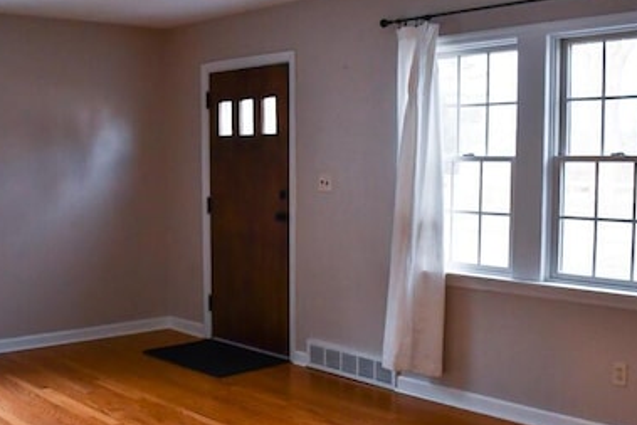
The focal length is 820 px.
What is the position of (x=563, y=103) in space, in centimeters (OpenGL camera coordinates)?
(128, 57, -431)

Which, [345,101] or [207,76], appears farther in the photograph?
[207,76]

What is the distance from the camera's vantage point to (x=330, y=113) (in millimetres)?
5398

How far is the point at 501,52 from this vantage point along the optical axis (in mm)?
4548

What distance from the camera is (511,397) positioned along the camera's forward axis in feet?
14.7

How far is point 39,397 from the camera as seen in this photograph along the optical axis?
4893 millimetres

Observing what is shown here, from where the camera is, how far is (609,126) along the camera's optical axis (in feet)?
13.6

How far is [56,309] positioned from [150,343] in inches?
30.6

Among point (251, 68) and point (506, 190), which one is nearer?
point (506, 190)

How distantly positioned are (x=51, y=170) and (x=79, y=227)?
0.51 meters

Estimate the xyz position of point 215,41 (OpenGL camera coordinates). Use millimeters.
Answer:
(-787, 1313, -6283)

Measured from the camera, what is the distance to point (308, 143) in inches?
219

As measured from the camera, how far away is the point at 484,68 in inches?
183

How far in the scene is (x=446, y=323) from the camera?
15.6ft

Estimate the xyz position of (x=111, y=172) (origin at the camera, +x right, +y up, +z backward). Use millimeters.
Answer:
(-1677, 327, -6609)

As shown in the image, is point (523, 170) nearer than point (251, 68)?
Yes

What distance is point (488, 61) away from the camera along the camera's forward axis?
462 centimetres

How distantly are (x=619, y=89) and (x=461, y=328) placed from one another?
5.11ft

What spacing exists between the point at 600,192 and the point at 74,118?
4028mm

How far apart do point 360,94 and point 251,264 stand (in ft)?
5.35

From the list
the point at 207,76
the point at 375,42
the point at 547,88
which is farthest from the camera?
the point at 207,76

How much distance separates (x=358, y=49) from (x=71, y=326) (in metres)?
3.17

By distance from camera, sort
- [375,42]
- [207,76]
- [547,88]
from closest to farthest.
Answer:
[547,88]
[375,42]
[207,76]
